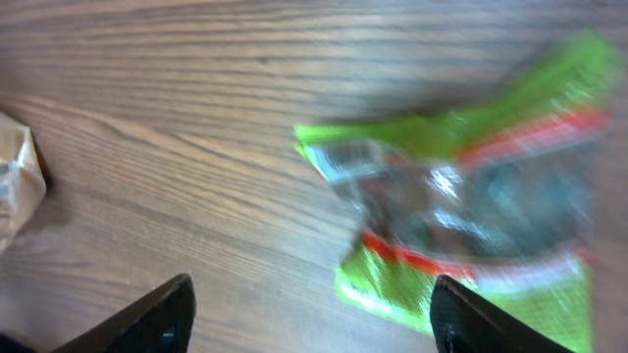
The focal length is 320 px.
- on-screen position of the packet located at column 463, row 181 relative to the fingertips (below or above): above
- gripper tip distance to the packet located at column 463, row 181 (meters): 0.123
